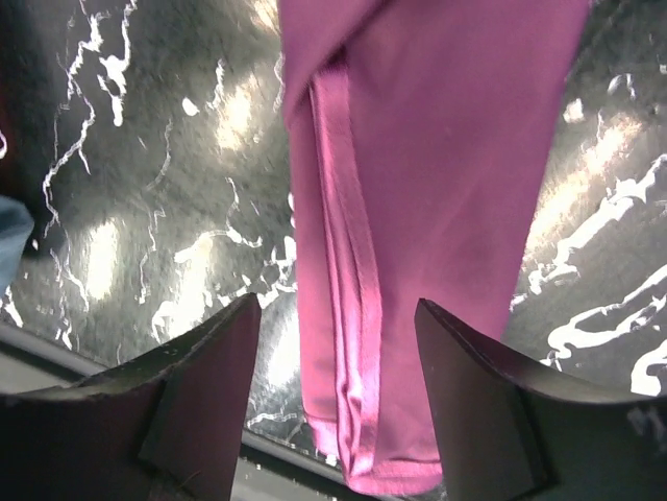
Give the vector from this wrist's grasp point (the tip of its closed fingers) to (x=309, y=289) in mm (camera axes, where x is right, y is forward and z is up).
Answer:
(-11, 34, 4)

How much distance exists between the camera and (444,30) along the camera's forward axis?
0.121 m

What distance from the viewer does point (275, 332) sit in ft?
0.717

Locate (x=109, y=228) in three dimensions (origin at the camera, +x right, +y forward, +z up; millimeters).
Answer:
(-113, 201, 13)

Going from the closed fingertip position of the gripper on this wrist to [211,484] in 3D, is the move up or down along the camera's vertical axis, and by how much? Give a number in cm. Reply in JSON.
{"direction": "down", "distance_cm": 3.5}

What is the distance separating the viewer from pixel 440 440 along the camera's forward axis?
0.111 m

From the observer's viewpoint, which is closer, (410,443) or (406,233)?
(406,233)

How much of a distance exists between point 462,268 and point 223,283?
0.116m

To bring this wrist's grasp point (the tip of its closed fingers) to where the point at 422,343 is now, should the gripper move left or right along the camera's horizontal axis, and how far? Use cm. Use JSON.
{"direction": "right", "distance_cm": 3.0}

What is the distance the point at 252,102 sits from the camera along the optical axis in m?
0.151

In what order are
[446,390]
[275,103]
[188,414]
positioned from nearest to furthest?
[188,414] → [446,390] → [275,103]

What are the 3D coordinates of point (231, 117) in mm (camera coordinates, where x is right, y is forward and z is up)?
(-41, 156, 53)

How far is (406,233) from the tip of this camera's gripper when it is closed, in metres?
0.040

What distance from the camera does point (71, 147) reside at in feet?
0.586

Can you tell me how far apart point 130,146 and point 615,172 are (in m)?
0.187

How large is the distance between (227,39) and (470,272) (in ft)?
0.410

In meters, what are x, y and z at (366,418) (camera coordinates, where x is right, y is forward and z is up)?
(0.014, 0.199, -0.080)

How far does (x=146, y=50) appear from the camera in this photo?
148 mm

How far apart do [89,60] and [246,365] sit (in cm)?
13.0

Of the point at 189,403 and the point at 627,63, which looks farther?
the point at 627,63

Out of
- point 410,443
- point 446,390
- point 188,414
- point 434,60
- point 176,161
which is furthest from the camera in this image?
point 410,443

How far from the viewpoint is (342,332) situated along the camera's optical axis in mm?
179

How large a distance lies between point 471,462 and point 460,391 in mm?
15

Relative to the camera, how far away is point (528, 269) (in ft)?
0.547

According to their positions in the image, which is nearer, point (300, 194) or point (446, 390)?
point (446, 390)

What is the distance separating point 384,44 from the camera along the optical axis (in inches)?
4.90

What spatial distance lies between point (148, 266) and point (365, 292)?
4.65 inches
